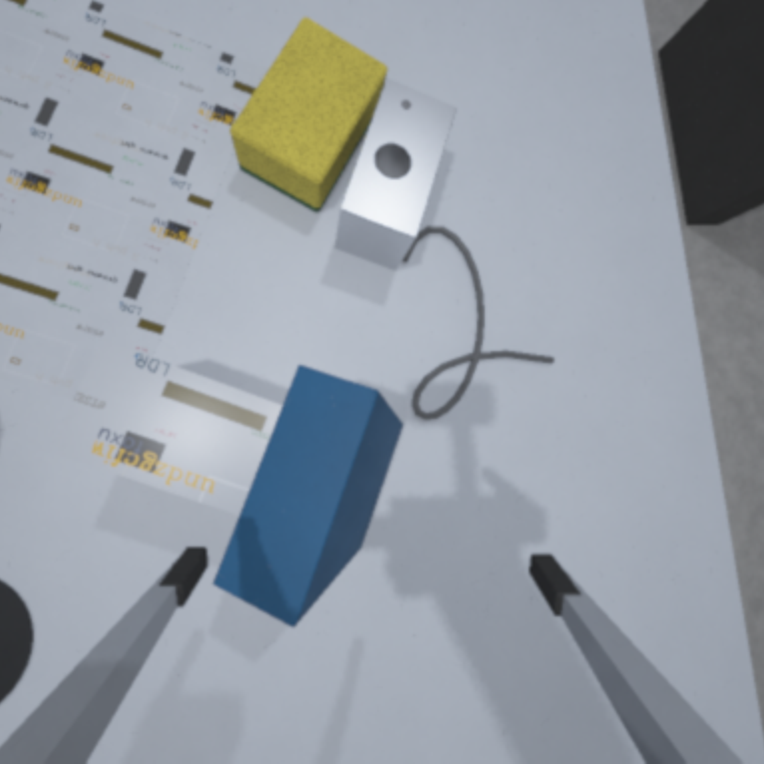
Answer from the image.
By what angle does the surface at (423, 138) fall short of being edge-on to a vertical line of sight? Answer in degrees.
90
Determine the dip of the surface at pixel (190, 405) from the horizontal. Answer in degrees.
0
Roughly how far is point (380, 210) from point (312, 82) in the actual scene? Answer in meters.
0.113
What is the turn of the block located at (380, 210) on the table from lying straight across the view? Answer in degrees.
72
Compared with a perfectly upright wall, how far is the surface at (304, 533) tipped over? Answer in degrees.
70
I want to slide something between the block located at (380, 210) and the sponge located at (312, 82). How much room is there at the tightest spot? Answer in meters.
0.007
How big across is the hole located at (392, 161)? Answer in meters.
0.026
